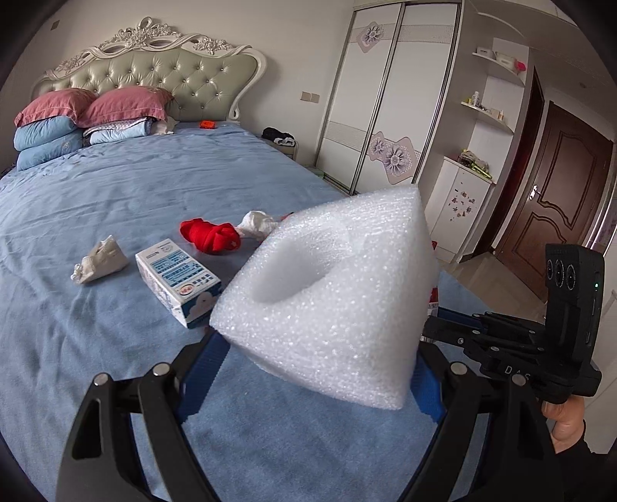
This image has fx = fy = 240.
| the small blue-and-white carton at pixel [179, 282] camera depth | 20.8 centimeters |
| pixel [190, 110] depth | 137.4 centimeters |
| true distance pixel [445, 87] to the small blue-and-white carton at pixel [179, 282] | 170.3 centimeters |
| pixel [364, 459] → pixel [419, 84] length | 188.5 centimeters |
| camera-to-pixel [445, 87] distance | 102.7 centimeters |
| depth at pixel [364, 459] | 13.6 centimeters |
